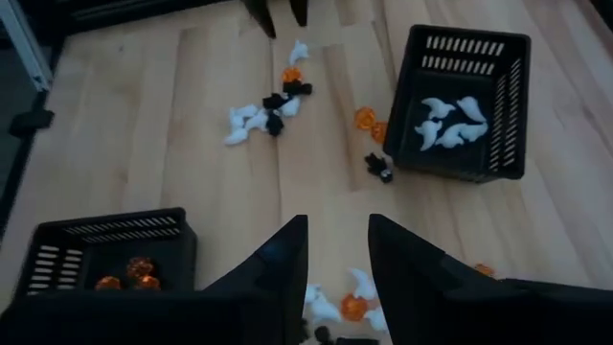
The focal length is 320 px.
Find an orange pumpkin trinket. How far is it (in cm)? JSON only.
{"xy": [354, 306], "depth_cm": 26.8}
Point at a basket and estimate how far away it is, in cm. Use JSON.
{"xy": [463, 62], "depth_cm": 34.1}
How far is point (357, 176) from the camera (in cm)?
32.5
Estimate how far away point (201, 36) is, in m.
0.45
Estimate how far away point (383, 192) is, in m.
0.32
